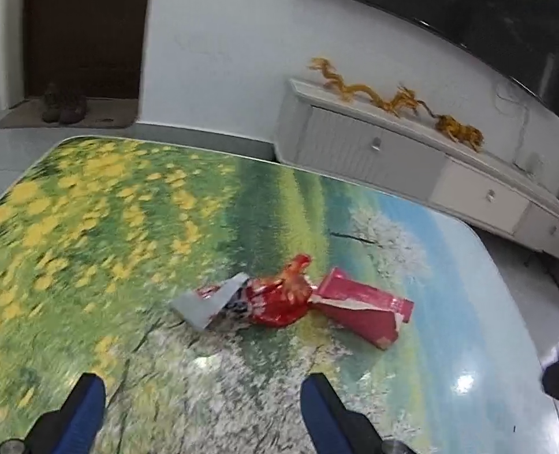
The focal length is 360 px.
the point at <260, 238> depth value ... 31.1 cm
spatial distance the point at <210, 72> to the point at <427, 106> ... 96.1 cm
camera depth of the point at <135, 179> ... 34.3 cm
